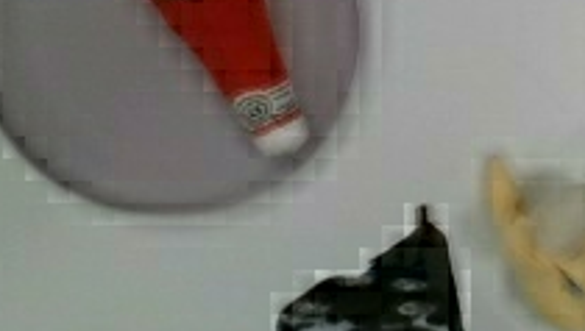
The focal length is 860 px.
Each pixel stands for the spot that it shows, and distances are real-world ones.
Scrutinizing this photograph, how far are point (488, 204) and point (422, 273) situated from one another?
0.444 m

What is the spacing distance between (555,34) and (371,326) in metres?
0.482

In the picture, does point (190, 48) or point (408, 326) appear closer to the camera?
point (408, 326)

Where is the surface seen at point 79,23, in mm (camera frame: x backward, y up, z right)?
(-545, 88, -130)

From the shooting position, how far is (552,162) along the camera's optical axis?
56.0 centimetres

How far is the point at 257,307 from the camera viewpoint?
1.886 feet

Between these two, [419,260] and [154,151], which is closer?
[419,260]

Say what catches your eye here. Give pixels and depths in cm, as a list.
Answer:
- banana (541, 260): 56.4 cm

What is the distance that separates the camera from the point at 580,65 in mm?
556

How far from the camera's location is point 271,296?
0.574 m

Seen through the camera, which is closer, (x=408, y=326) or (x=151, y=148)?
(x=408, y=326)

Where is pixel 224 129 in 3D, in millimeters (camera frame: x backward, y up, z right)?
(-554, 23, -43)

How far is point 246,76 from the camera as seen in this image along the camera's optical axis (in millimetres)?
536

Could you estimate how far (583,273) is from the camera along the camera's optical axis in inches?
22.12

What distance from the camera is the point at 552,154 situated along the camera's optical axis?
1.838 ft

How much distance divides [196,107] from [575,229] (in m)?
0.262

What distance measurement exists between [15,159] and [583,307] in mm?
378

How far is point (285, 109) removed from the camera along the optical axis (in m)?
0.546
